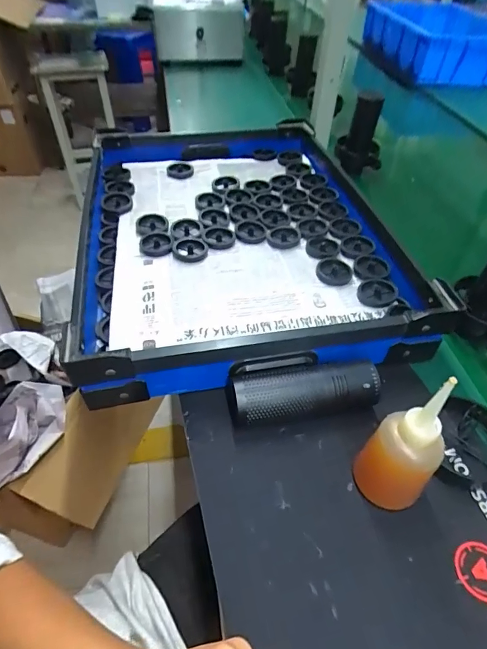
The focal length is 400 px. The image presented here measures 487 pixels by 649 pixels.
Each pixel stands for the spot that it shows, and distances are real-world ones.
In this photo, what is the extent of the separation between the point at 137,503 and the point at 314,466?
985 mm

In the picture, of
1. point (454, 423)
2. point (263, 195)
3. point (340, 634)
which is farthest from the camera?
point (263, 195)

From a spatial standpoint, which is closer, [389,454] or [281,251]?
[389,454]

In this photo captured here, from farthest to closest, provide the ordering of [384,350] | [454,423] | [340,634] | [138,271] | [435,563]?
[138,271]
[384,350]
[454,423]
[435,563]
[340,634]

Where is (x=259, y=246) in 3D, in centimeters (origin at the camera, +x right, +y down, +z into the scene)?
(2.7, -13.1, 67.2)

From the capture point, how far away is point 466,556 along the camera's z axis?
37.4 centimetres

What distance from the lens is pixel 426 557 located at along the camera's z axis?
1.221 ft

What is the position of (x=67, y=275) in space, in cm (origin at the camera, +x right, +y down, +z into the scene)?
(-48.2, -13.4, 110.2)

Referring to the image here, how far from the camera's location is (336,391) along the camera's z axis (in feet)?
1.480

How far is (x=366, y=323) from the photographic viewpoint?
46.6 centimetres

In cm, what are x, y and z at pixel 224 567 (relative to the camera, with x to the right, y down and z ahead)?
(-1.7, 22.0, 36.5)

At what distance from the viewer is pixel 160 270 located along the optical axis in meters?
0.611

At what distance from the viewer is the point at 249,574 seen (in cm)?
35.9

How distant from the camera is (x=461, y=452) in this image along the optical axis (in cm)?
43.8

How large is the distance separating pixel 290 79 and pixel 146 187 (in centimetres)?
96.8

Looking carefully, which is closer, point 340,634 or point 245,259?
point 340,634

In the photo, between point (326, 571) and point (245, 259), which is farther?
point (245, 259)

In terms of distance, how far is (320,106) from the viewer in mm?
868

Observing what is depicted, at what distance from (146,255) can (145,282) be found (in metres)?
0.079

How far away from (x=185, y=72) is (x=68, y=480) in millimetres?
1363

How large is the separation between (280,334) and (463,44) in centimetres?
151.8

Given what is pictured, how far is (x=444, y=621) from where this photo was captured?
0.341 m

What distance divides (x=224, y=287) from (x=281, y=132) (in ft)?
1.604
